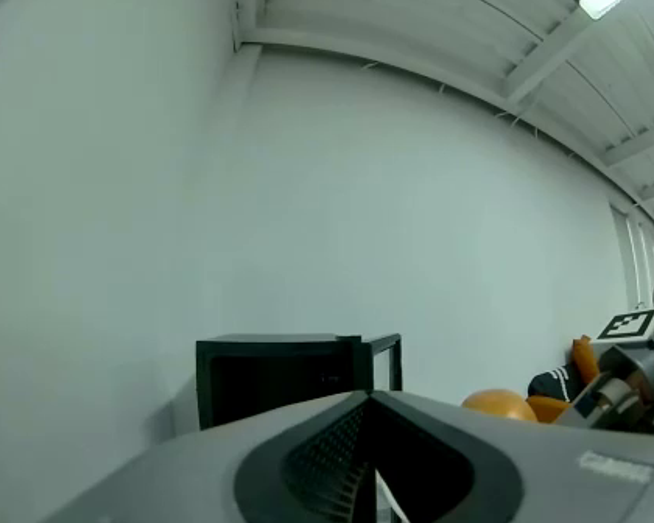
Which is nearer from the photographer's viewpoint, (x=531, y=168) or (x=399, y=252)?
(x=399, y=252)

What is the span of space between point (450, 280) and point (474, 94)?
1.459 metres

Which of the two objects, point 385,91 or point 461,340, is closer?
point 461,340

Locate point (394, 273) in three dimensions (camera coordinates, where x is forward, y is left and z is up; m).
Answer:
(1.074, -0.317, -0.053)

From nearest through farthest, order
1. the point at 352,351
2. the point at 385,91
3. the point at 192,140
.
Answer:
the point at 352,351 → the point at 192,140 → the point at 385,91

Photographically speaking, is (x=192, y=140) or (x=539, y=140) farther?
(x=539, y=140)

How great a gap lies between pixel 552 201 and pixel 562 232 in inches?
10.69

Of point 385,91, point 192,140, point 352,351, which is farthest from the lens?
point 385,91

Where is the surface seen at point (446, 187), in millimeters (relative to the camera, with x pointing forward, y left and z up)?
(1234, -676, 442)

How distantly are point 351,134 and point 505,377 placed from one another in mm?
1644

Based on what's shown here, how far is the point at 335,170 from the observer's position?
45.64 inches

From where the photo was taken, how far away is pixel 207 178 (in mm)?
1047

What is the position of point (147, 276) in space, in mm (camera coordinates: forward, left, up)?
(708, 604, -39)

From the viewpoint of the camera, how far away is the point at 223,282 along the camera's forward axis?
0.965 metres

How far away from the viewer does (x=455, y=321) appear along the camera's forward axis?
105.9 cm

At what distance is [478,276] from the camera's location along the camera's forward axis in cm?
113.4

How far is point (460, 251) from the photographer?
3.778 feet

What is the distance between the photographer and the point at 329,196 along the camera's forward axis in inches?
44.08

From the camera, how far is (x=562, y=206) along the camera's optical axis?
1.409 metres

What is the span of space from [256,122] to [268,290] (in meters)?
0.891

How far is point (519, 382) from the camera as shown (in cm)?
102.6

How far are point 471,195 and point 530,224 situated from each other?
0.556m

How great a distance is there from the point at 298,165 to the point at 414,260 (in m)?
0.742
